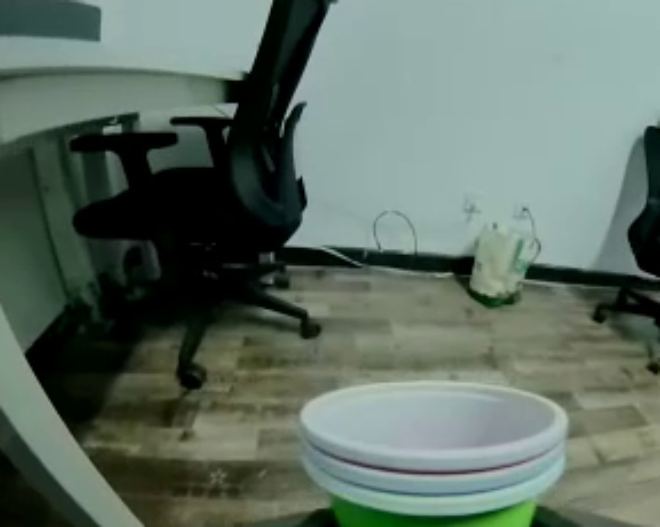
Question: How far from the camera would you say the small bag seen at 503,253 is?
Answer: 4.2 feet.

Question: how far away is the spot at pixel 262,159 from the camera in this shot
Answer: 2.9 feet.

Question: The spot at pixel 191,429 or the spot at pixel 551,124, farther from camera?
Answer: The spot at pixel 551,124.

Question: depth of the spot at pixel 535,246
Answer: 4.1 feet.

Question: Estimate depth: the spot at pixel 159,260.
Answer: 4.8 feet.

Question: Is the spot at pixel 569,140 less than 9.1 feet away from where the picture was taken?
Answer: Yes.

